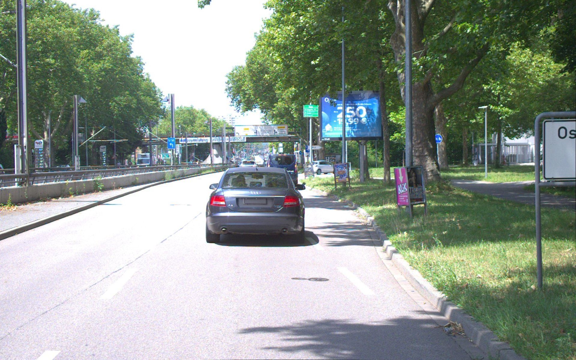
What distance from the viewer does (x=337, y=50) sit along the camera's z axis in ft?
166

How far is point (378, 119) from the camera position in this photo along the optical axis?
58.9 meters

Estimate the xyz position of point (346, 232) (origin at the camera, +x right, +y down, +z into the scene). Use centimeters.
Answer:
(138, 126, 2352)

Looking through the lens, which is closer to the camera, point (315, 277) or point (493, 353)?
point (493, 353)

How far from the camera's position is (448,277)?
1172 centimetres

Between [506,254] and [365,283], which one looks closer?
[365,283]

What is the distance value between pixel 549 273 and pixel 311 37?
3862 cm

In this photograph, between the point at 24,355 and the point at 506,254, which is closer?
the point at 24,355

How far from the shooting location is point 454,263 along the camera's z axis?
14068mm

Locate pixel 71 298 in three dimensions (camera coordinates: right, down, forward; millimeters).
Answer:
(-2430, 1379, 11645)

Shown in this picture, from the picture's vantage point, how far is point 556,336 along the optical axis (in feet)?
26.9

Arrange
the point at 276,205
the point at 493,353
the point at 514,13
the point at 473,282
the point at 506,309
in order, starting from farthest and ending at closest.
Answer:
the point at 514,13 > the point at 276,205 > the point at 473,282 > the point at 506,309 > the point at 493,353

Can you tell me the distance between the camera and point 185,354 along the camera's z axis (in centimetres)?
830

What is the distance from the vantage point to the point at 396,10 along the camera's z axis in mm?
47534

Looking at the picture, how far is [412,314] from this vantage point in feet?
34.9

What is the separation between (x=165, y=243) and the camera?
1934 centimetres

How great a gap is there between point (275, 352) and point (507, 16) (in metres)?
21.4

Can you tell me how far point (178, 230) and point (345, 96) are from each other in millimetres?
32596

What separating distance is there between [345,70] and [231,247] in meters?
37.0

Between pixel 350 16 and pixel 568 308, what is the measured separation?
117 ft

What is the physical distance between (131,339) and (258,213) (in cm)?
882

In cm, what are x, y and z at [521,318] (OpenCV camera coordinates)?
(205, 123, 896)

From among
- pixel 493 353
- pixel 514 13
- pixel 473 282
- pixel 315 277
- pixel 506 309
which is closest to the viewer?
pixel 493 353
